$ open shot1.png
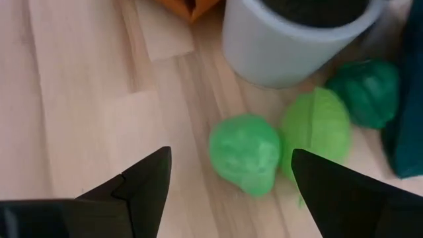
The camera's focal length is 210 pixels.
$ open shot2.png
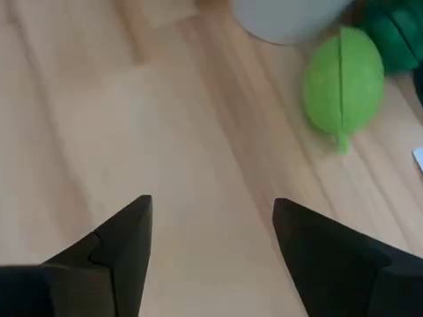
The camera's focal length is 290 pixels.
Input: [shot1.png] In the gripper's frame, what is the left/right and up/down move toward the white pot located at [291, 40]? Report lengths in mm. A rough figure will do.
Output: I'd say 38 mm right and 56 mm up.
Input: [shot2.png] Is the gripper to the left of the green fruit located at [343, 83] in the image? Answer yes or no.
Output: Yes.
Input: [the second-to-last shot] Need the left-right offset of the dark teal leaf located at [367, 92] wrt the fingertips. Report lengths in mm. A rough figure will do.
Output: It comes to 106 mm right.
